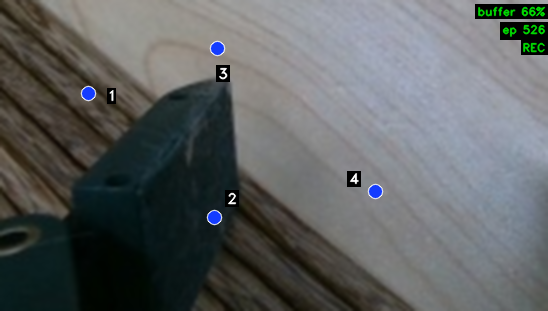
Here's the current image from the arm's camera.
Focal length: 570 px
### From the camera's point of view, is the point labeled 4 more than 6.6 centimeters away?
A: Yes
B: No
A

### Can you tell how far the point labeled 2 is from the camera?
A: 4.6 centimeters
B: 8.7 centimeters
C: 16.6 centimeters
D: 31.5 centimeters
B

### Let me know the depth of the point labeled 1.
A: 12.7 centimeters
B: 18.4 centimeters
A

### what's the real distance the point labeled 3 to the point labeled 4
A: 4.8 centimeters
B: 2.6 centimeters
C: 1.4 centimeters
A

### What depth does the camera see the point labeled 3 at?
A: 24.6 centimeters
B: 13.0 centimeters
B

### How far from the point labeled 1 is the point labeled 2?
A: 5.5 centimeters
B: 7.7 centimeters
A

